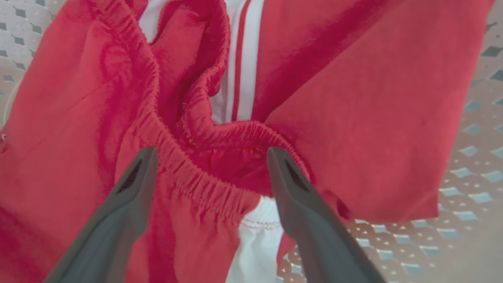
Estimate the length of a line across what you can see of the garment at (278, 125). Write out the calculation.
True span ≈ 20.9 cm
Endpoints: (8, 120), (456, 129)
Span in the image = √((456 − 8)² + (129 − 120)²) = 448 px
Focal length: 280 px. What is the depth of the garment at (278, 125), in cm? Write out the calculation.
Depth = focal length × true span / span in the image = 280 × 20.9 / 448 = 13.1 cm
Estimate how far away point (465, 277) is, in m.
0.108
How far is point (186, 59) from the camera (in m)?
0.158
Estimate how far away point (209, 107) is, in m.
0.141
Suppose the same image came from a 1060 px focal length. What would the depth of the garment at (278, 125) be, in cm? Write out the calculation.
Depth = focal length × true span / span in the image = 1060 × 20.9 / 448 = 49.5 cm
